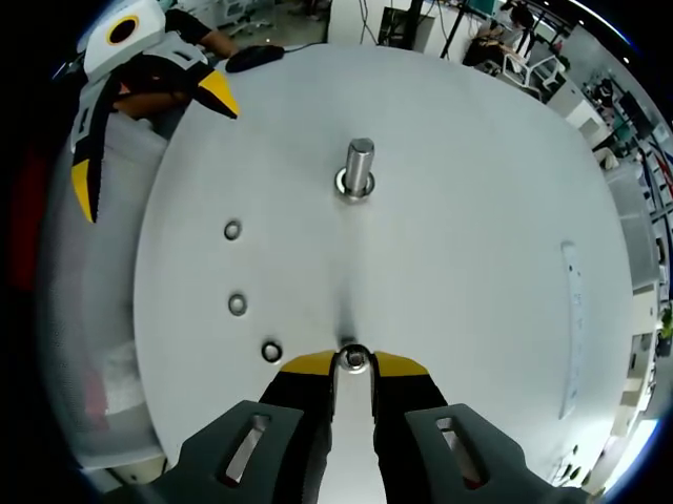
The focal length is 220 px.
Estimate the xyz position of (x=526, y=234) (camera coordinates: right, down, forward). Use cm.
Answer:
(22.9, -2.7, 21.2)

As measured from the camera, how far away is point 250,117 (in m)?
0.229

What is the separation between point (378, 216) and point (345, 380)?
0.481 feet

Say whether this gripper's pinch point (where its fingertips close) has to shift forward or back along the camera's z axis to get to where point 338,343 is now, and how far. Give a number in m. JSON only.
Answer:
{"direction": "forward", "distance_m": 0.046}

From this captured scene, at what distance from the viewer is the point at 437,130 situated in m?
0.239

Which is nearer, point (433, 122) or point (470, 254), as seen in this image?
point (470, 254)

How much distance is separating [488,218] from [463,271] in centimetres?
7.6

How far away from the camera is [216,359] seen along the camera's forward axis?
0.526 feet

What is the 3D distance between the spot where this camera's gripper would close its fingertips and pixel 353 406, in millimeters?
74

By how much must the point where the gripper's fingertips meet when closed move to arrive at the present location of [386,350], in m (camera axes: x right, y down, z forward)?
(0.031, 0.017, 0.047)

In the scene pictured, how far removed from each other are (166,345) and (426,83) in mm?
507

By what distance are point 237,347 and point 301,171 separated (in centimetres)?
17.6

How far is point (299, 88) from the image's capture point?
0.247 metres

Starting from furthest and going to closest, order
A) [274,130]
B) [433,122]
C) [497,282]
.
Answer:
[433,122] > [274,130] > [497,282]

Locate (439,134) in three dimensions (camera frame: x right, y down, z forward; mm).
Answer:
(121, -155, 237)

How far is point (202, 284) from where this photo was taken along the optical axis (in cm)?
17.7

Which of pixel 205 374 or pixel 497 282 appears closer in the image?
pixel 205 374

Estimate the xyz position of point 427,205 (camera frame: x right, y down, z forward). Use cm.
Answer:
(8.3, -5.1, 20.8)

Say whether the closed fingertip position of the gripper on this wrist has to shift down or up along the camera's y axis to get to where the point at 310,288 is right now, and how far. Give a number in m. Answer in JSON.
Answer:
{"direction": "up", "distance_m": 0.035}

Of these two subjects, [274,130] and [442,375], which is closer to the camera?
[442,375]

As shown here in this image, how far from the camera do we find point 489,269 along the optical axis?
0.196 meters

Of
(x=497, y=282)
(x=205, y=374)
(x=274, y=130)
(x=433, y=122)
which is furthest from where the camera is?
(x=433, y=122)

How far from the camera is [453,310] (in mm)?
184

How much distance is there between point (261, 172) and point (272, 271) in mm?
105

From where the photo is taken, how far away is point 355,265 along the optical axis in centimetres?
18.9

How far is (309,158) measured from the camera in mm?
214

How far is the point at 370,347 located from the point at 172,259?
0.210 meters
